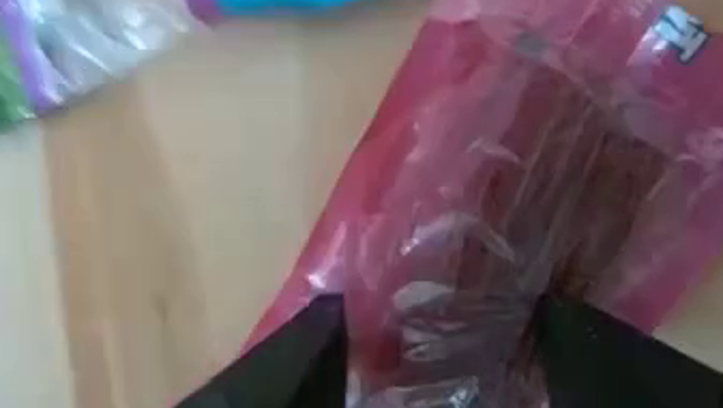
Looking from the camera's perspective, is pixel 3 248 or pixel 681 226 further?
pixel 3 248

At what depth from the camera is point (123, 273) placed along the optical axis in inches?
4.80

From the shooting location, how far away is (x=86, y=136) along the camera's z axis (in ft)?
0.386

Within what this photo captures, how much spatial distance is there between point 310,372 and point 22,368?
7.8 centimetres

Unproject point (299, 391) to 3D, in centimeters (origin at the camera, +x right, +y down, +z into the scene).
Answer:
(-0.6, 1.9, 7.2)

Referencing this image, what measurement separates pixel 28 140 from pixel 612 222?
97 millimetres

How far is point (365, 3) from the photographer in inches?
4.18

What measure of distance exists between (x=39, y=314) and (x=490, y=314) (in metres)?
0.080

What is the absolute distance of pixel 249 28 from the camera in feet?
0.361

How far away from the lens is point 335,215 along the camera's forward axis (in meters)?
0.111

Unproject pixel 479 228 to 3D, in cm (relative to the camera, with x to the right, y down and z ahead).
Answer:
(1.8, 0.4, 10.4)

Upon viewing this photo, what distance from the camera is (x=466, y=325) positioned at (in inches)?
4.25

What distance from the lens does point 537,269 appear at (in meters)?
0.105

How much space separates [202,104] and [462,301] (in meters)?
0.052

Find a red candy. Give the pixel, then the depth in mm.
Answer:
(550, 217), 103 mm

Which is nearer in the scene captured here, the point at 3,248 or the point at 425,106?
the point at 425,106

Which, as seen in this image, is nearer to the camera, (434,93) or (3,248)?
(434,93)

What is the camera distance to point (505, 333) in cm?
10.8
